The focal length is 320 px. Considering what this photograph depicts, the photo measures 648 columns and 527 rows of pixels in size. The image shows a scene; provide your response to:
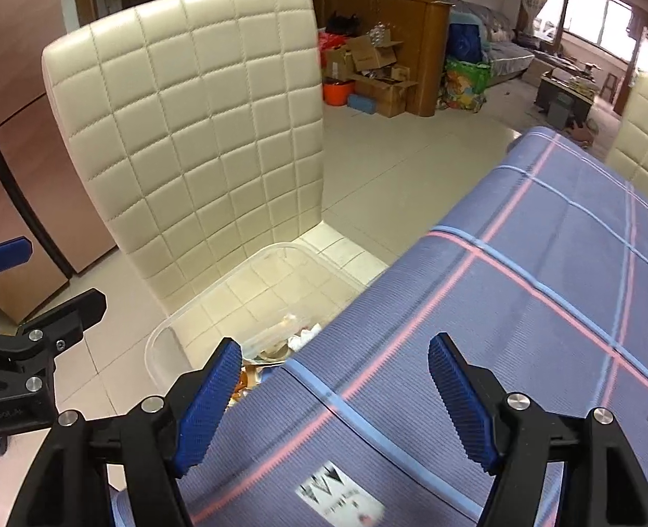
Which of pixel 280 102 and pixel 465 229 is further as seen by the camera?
pixel 280 102

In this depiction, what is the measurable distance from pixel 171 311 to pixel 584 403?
0.605 meters

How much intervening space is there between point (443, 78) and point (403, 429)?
2.635m

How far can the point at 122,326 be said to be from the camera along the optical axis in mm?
1052

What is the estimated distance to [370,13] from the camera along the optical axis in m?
1.761

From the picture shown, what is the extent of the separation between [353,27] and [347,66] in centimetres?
32.8

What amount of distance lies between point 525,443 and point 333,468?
122mm

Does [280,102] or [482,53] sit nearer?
[280,102]

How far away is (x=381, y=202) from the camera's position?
1470 mm

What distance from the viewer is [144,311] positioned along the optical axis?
1.100 meters

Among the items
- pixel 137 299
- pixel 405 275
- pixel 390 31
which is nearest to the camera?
pixel 405 275

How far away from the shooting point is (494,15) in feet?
10.541

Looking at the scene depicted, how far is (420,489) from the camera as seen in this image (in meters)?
0.137

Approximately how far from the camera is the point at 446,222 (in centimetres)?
27.8

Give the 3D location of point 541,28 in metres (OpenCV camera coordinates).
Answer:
(3.671, -3.987, 3.365)

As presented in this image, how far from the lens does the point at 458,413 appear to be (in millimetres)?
84

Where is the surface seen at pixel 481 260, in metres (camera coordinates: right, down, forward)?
(0.128, -0.002, 0.237)

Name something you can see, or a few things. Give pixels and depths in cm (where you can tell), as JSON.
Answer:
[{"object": "white label", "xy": [340, 500], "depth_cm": 13.5}, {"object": "bin", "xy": [210, 309]}, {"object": "blue plaid cloth", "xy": [568, 293], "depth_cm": 21.3}]
